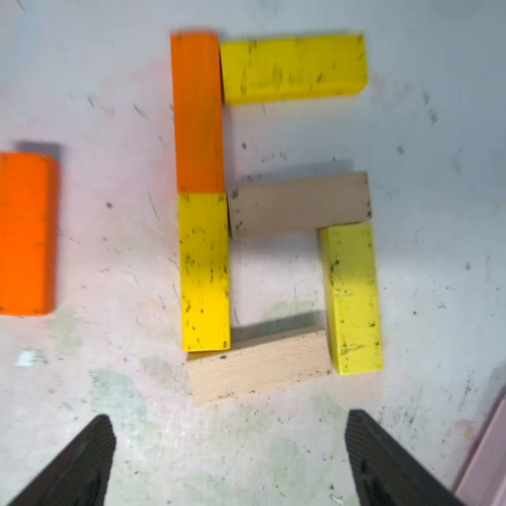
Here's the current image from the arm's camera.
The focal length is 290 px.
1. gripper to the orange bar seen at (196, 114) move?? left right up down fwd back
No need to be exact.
left: 1 inch / up: 3 inches / forward: 5 inches
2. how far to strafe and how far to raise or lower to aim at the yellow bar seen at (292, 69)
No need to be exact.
right: 2 inches / up: 4 inches
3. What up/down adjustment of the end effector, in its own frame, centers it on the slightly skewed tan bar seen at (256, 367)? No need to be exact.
down: 2 inches
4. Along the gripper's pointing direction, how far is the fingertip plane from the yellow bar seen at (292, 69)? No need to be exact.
6 inches
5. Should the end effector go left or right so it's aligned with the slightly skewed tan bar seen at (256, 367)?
right
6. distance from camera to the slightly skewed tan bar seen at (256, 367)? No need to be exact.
7 inches
